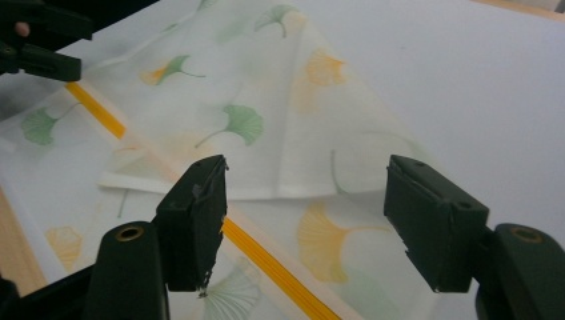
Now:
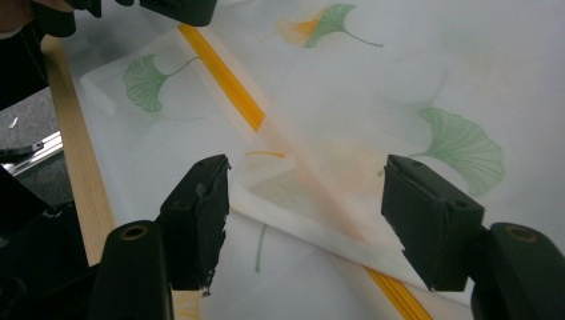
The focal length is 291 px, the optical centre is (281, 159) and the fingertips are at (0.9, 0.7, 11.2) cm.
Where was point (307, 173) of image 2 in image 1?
[152, 156]
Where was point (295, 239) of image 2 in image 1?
[149, 193]
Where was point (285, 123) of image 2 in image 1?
[139, 130]
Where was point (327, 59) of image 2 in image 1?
[169, 89]
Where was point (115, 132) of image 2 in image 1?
[15, 163]
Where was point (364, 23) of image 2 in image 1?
[194, 65]
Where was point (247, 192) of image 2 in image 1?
[113, 173]
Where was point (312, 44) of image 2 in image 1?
[160, 82]
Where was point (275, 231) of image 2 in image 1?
[134, 191]
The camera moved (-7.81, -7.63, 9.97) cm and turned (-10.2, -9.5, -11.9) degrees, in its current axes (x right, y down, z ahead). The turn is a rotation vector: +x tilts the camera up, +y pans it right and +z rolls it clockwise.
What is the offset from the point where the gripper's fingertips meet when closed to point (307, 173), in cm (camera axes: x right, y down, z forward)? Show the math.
In image 1: (152, 156)
Lens distortion: small
With the camera's turn undone = (152, 156) rotated by (10.2, 9.5, 11.9) degrees = (212, 84)
Disparity in x = 212 - 307 = -95 px
Pixels from centre = 212 - 281 = -69 px
Depth = (focal length * move right - pixels from centre * move ahead) / disparity = (291 * (-7.81) - (-69) * 9.97) / (-95) = (-2272.71 - (-687.93)) / (-95) = -1584.78 / (-95) = 16.7 cm
Right of the camera = (x - centre x) * depth / focal length = (307 - 281) * 16.7 / 291 = 1.5 cm
Down from the camera = (y - centre y) * depth / focal length = (173 - 159) * 16.7 / 291 = 0.8 cm
From the fingertips = (right, down, depth) - fingertips = (1.5, 0.8, 16.7) - (0.9, 0.7, 11.2) = (0.6, 0.1, 5.5) cm
If I closed now, would that point be between the fingertips? no
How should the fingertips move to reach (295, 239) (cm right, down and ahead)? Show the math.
In image 1: (149, 193)
Lens distortion: small
With the camera's turn undone = (149, 193) rotated by (10.2, 9.5, 11.9) degrees = (204, 119)
Disparity in y = 119 - 239 = -120 px
Pixels from centre = 119 - 159 = -40 px
Depth = (focal length * move down - pixels from centre * move ahead) / disparity = (291 * (-7.63) - (-40) * 9.97) / (-120) = (-2220.33 - (-398.8)) / (-120) = -1821.53 / (-120) = 15.2 cm
Right of the camera = (x - centre x) * depth / focal length = (295 - 281) * 15.2 / 291 = 0.7 cm
Down from the camera = (y - centre y) * depth / focal length = (239 - 159) * 15.2 / 291 = 4.2 cm
From the fingertips = (right, down, depth) - fingertips = (0.7, 4.2, 15.2) - (0.9, 0.7, 11.2) = (-0.2, 3.5, 4.0) cm
If I closed now, would that point be between the fingertips? no
